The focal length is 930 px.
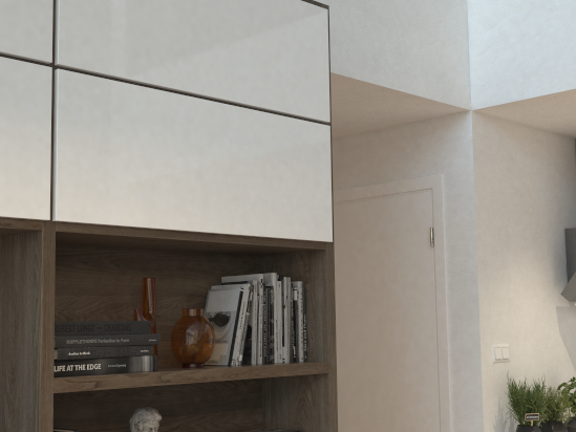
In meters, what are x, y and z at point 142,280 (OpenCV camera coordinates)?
(-0.44, 0.20, 2.87)

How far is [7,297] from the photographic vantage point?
94.6 inches

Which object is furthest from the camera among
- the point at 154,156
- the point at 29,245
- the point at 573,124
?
the point at 573,124

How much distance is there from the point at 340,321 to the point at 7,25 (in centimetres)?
280

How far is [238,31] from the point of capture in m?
2.79

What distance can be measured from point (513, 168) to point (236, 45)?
208 centimetres

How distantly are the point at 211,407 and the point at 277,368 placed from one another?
1.11 ft

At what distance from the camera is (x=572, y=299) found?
4523mm

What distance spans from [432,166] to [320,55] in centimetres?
148

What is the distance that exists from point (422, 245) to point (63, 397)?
2170mm

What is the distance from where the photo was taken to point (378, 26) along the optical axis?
12.5 ft

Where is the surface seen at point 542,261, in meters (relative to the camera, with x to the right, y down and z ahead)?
(1.26, 0.23, 4.54)

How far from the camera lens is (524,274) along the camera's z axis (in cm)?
441

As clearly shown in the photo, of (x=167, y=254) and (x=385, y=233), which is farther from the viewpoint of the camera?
(x=385, y=233)

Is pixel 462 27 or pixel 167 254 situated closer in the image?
pixel 167 254

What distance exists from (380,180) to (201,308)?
2.03 meters

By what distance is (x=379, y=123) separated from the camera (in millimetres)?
4476

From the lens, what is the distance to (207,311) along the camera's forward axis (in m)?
2.94

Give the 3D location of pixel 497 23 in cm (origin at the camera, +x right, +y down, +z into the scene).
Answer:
(95, -87, 416)

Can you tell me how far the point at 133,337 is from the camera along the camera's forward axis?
251 centimetres

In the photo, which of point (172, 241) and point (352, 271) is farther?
point (352, 271)

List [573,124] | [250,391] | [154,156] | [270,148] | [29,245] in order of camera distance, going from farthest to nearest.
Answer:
1. [573,124]
2. [250,391]
3. [270,148]
4. [154,156]
5. [29,245]

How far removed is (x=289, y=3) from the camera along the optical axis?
2.96 metres
